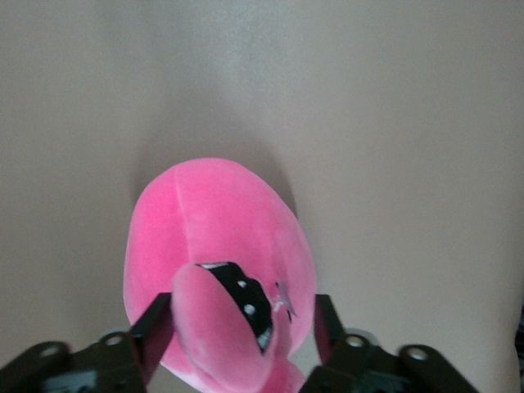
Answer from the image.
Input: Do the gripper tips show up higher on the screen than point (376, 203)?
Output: no
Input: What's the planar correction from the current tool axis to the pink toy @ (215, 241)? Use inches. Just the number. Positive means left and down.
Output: (0.6, -1.5)
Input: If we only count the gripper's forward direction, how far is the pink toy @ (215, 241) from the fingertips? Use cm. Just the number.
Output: 1.2
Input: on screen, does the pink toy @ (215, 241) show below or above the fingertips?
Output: above
